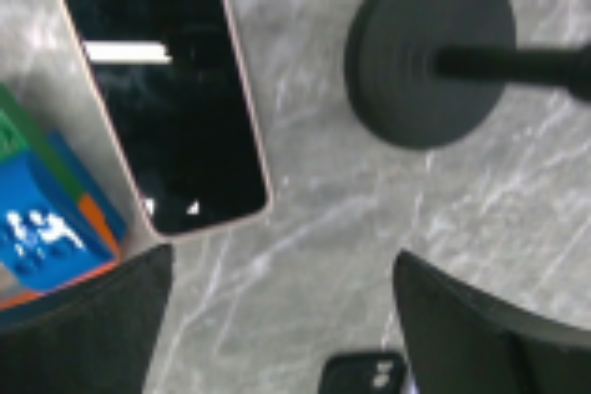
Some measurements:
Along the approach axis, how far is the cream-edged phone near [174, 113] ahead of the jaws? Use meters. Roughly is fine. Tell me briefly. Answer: The cream-edged phone near [174, 113] is 0.08 metres ahead.
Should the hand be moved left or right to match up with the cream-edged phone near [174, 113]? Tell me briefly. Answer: Looks like left.
